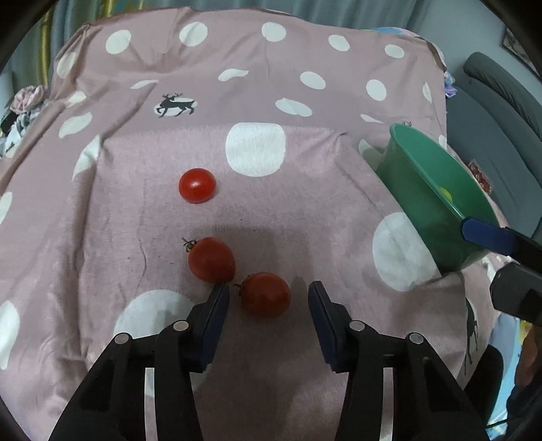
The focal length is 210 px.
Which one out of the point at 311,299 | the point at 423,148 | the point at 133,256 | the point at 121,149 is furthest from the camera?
the point at 423,148

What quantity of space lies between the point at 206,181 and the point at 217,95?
0.796 ft

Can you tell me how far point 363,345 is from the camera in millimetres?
64

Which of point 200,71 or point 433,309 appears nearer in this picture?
point 433,309

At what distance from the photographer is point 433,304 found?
4.57 inches

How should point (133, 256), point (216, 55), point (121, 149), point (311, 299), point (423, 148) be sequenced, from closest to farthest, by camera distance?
point (311, 299) → point (133, 256) → point (121, 149) → point (423, 148) → point (216, 55)

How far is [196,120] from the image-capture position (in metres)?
0.232

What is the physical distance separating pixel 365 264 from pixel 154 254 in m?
0.163

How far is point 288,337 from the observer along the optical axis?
0.395ft

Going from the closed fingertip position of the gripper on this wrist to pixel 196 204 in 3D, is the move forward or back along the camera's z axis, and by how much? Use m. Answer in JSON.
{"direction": "forward", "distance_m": 0.035}

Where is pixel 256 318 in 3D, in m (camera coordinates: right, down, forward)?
(-0.008, 0.055, 0.124)

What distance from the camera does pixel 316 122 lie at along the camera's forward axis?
0.993 feet

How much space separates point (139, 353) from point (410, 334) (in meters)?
0.111

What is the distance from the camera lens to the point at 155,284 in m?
0.122

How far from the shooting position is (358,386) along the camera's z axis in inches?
1.80

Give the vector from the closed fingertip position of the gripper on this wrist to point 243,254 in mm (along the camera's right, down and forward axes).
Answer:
(-18, -18, 19)

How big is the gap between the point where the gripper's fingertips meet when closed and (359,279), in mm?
75

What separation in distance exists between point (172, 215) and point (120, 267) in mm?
59

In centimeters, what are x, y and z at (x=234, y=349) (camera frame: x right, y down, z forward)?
(-2.1, 7.1, 11.0)

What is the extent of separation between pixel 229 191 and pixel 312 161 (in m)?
0.102

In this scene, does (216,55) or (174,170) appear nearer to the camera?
(174,170)

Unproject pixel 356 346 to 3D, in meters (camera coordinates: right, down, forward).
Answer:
(0.033, 0.044, 0.066)

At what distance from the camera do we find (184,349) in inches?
2.61

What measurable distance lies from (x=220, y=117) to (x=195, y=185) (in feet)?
0.499

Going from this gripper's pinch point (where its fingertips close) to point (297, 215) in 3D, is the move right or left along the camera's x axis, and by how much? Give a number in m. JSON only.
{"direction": "right", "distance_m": 0.025}

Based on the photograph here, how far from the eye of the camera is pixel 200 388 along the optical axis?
91mm
